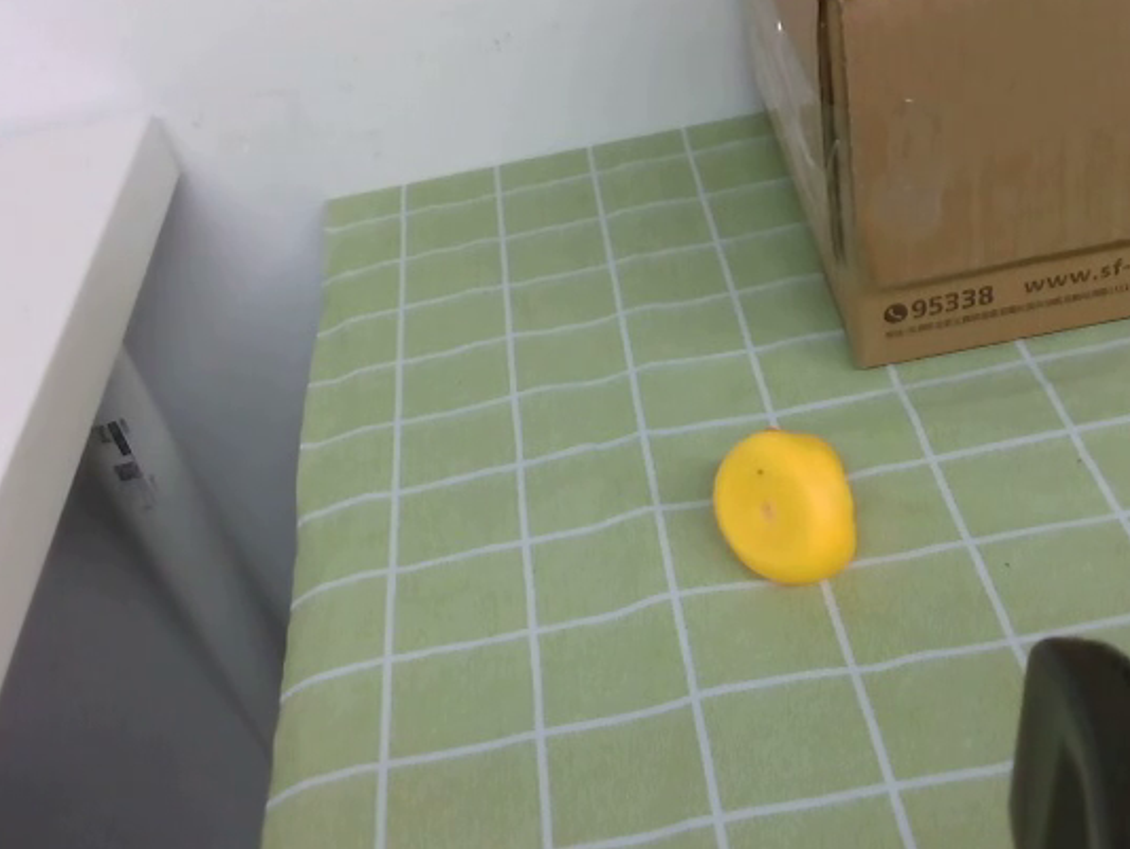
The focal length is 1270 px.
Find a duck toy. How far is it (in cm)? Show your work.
Position in the image: (788, 507)
Edge pixels: (785, 432), (785, 583)
Apparent size = 583 - 432 = 151 px
True size ≈ 4.9 cm
Distance = focal length · true size / apparent size = 1270 · 4.9 / 151 = 41.2 cm
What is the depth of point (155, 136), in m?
0.664
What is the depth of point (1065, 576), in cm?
40.5
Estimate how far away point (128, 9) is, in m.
0.630
